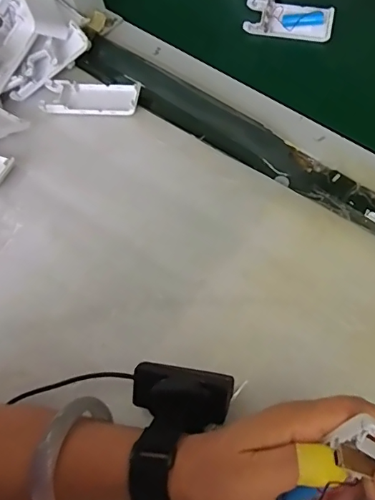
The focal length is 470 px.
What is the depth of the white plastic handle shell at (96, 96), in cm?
51.1
